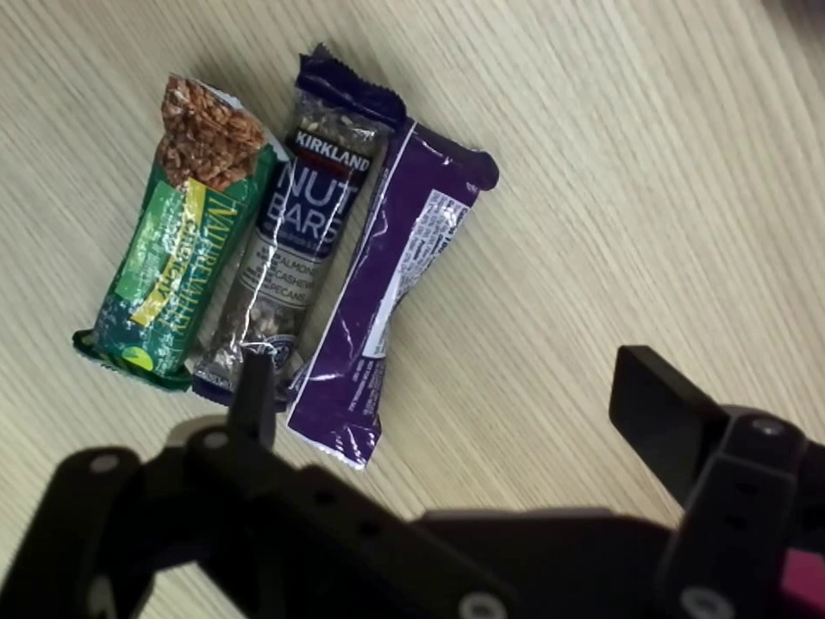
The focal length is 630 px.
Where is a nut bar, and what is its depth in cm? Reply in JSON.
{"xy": [436, 173], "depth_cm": 23.7}
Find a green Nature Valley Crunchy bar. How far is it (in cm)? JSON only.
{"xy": [218, 158], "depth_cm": 23.6}
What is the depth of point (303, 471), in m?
0.100
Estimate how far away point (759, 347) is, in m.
0.276
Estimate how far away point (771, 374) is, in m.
0.280
